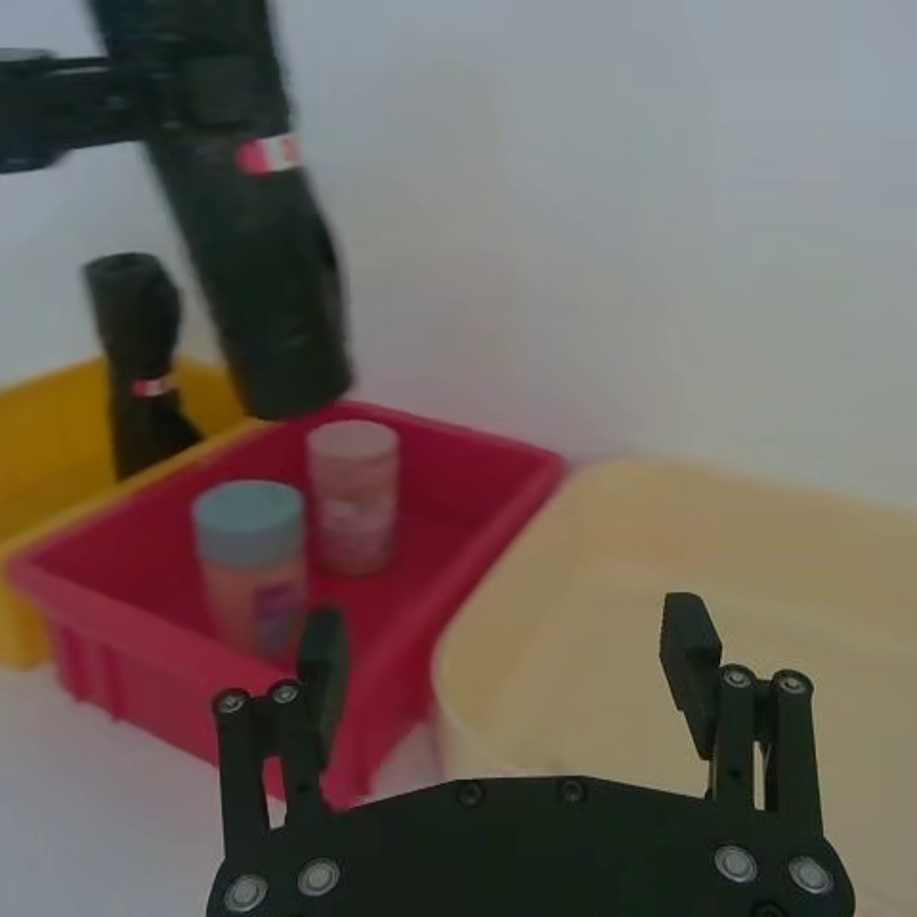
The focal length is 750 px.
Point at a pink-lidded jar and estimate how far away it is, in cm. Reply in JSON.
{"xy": [350, 453], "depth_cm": 40.4}
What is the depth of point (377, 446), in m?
0.412
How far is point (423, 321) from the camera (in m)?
0.468
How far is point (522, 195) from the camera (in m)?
0.412
